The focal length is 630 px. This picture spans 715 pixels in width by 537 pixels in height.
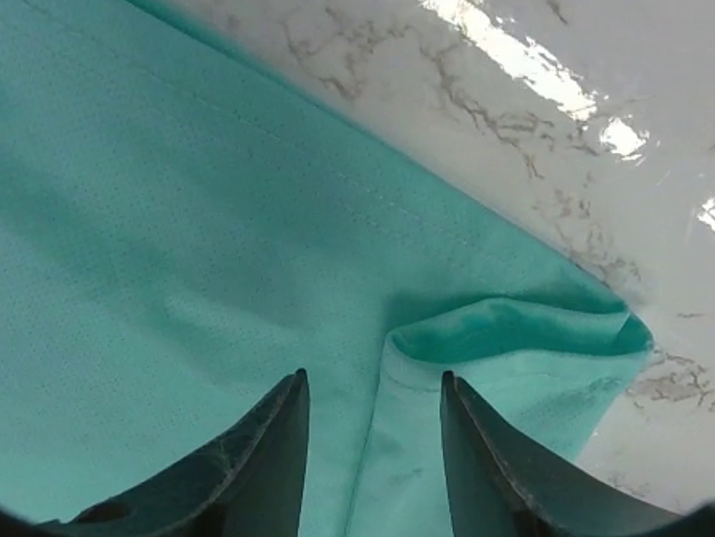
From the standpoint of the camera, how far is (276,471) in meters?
0.101

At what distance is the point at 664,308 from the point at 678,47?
70 millimetres

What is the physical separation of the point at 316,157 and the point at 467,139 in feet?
0.115

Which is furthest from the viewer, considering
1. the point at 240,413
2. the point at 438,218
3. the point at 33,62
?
the point at 240,413

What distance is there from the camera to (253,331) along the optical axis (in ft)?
0.549

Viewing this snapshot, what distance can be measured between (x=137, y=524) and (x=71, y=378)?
11.9cm

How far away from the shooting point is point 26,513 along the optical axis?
0.633 feet

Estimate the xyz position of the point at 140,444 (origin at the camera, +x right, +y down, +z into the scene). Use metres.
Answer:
(-0.063, 0.051, 0.183)

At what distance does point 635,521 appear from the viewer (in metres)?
0.064

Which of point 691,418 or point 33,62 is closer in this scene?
point 33,62

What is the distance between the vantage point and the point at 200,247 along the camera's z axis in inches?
6.10

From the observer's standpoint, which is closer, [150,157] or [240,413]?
[150,157]

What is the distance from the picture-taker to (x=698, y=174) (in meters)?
0.154

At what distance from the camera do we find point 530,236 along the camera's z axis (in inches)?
6.19

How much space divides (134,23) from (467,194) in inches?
3.20

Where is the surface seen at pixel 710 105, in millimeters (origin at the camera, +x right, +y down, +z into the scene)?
(83, -38, 145)

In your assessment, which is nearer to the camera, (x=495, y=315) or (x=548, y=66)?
(x=548, y=66)

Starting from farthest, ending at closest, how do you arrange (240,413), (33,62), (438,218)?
(240,413)
(438,218)
(33,62)

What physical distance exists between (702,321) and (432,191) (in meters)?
0.091

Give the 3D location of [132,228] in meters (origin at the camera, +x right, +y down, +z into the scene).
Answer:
(-0.053, -0.009, 0.151)

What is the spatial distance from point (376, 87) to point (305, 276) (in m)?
0.049

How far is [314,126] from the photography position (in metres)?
0.142

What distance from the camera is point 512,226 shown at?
15.5 centimetres
